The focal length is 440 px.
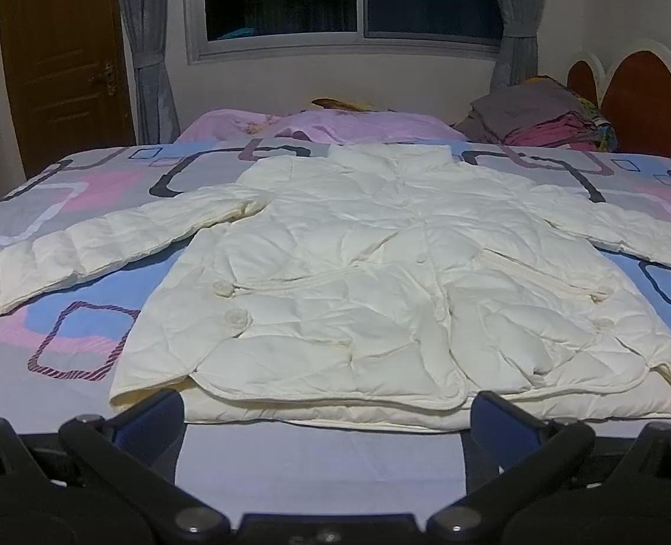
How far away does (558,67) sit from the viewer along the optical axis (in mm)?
1952

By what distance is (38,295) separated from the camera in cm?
43.4

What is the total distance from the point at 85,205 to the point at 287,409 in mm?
566

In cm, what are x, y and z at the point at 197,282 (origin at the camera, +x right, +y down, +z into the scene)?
(-13.7, 0.9, 42.0)

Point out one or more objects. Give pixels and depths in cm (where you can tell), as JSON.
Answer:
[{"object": "bed", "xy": [340, 473], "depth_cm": 27.1}, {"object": "brown door", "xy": [62, 36], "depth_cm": 172.9}, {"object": "cream quilted jacket", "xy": [388, 272], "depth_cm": 44.7}, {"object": "pink blanket", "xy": [317, 125]}]

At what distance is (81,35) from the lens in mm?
1740

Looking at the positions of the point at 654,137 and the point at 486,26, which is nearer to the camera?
the point at 654,137

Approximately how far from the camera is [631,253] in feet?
1.65

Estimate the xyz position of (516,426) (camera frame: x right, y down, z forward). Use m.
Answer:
(0.049, 0.041, 0.106)

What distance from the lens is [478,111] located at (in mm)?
1863

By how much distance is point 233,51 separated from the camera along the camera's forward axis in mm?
1973

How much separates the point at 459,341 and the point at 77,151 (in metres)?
2.43

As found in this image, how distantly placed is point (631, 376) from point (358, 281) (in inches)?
10.84

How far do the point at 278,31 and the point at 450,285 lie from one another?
203.2 cm

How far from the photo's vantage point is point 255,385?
30.2 cm

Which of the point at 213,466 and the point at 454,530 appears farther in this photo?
the point at 213,466

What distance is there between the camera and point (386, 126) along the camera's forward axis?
3.656 feet

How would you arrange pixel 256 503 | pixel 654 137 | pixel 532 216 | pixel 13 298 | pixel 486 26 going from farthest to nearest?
pixel 486 26 → pixel 654 137 → pixel 532 216 → pixel 13 298 → pixel 256 503
